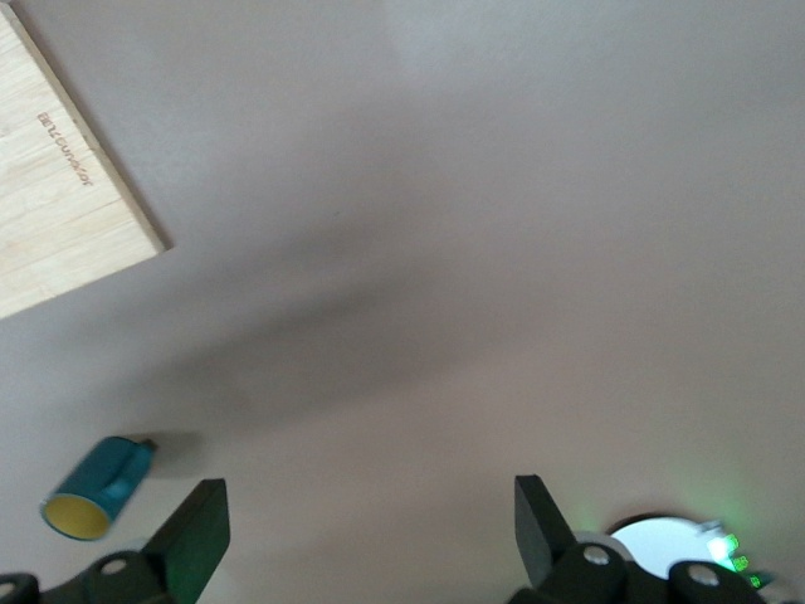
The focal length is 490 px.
Q1. in the photo, does the dark teal cup have to go down or up to get to the board at <73, 225>?
A1. up

Q2. Is the dark teal cup narrow enough to grasp if the fingers open to 20 cm?
A2. Yes

Q3. Does the board at <73, 225> need moving right or left to be centred horizontally in the frame?
A3. right

Q4. Which way should someone move the dark teal cup so it appears centred left-to-right in the photo, with the camera unchanged?
A4. right

